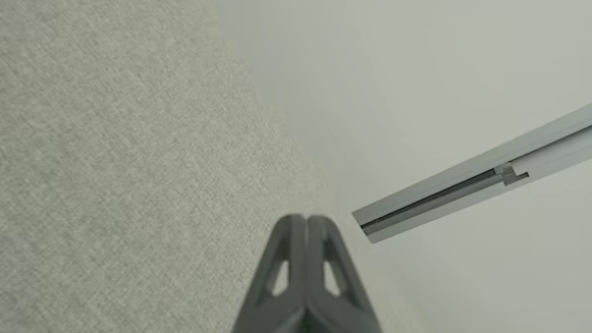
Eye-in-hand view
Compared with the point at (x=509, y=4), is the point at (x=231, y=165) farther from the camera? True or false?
False.
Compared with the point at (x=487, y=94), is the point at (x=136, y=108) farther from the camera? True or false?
False.
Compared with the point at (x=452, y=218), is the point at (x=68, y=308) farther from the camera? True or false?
False.
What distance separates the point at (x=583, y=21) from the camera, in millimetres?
Looks like 615 millimetres.
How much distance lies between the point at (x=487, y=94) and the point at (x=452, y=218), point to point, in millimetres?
Close to 203 millimetres.
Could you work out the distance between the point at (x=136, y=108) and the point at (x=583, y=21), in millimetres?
Approximately 587 millimetres.
